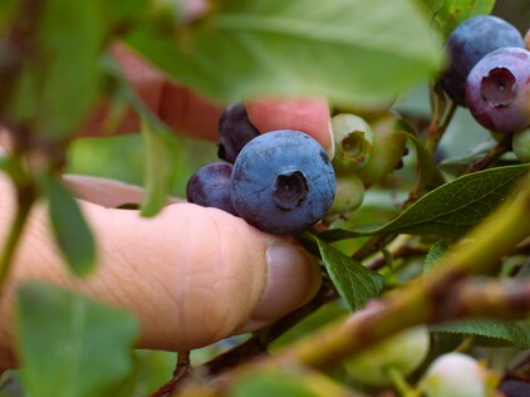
In the real world, how long is the unripe green berry at (391, 357)? (Unit: meters) Digits only.
0.010
I'm curious how wide the blueberry at (283, 182) is. (Unit: meters) Digits only.
0.018
Check which of the green leaf at (303, 34) and the blueberry at (283, 182) is farther from the camera.
blueberry
how far is it the blueberry at (283, 182) to the unripe green berry at (391, 357)
(Unit: meters) Digits only.
0.079
